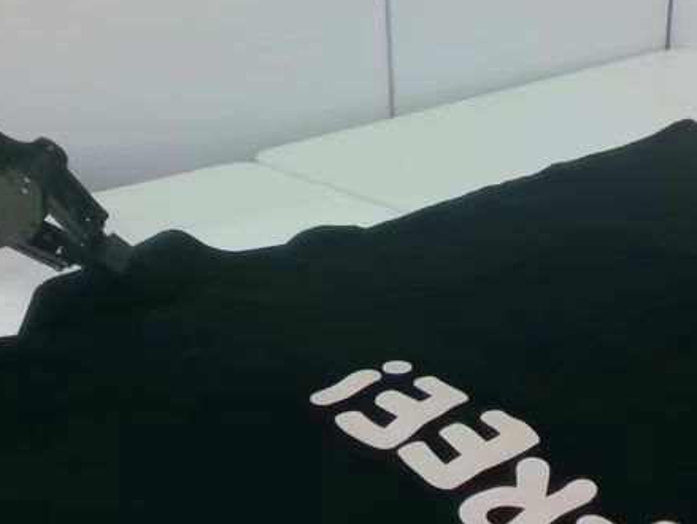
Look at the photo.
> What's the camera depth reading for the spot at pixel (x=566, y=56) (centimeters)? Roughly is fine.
108 cm
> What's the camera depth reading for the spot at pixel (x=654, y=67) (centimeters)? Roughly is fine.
109 cm
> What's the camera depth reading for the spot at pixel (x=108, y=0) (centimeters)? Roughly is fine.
80 cm
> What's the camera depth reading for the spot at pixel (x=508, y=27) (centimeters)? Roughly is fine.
103 cm
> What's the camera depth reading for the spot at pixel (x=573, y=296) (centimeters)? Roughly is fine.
53 cm
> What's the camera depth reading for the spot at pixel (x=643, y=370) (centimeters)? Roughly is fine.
44 cm
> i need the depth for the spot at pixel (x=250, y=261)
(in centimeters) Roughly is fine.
59 cm
